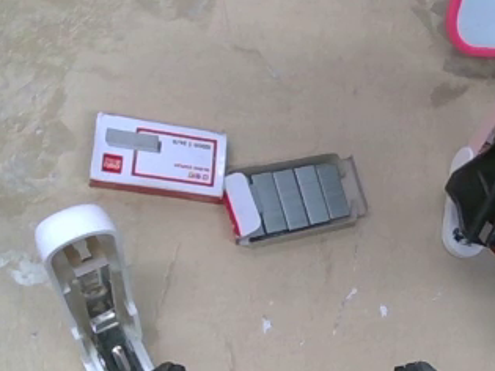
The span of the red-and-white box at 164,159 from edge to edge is 1.5 inches.
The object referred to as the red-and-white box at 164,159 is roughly 2.6 inches long.
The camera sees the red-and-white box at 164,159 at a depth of 14.0 inches.
